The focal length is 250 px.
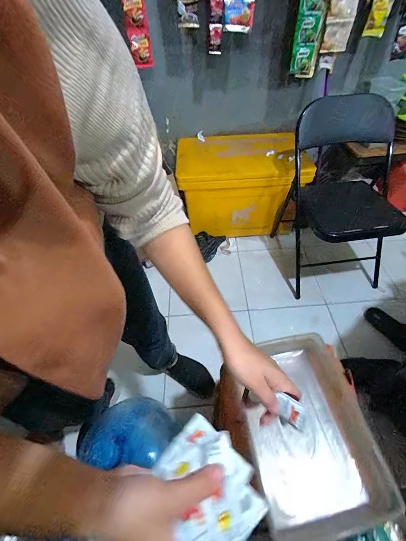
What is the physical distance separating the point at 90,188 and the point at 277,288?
121.9 cm

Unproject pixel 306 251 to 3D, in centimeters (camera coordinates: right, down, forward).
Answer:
(66.2, -12.5, 152.0)

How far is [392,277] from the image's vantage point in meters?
1.354

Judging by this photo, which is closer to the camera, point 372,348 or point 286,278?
point 372,348

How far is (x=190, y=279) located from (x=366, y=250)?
1588 mm

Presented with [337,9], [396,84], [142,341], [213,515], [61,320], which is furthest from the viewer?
[396,84]

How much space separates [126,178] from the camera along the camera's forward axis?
0.755ft

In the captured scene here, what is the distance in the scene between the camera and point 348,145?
4.263 ft

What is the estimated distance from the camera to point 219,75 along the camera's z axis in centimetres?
120.2

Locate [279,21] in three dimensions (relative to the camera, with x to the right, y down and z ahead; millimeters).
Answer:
(354, -1147, 1047)

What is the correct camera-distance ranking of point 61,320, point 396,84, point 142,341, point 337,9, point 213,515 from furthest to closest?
point 396,84, point 337,9, point 142,341, point 61,320, point 213,515

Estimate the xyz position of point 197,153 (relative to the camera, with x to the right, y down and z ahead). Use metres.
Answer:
(-0.026, -0.690, 1.403)

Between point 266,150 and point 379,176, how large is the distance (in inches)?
27.35

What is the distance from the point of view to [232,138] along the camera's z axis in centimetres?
143.5

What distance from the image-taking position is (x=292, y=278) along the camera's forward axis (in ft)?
4.431

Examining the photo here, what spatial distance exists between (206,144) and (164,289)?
0.924m

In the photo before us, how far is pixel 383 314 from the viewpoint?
114.4cm

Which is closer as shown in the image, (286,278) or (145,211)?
(145,211)

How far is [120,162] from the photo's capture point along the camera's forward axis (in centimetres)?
21.3

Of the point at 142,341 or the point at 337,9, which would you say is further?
the point at 337,9

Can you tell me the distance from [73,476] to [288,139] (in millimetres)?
1589

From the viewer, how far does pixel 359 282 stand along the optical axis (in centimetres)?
130.1

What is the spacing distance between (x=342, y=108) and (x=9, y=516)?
1.381 m
